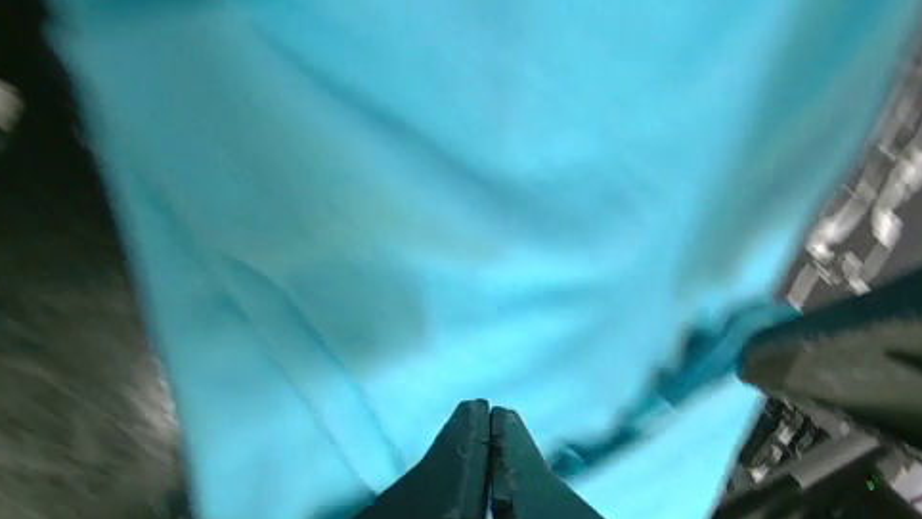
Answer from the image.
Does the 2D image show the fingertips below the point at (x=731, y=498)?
No.

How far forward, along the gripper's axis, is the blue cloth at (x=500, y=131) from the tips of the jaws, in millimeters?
47 millimeters.

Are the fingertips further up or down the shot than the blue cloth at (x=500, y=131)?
Down.

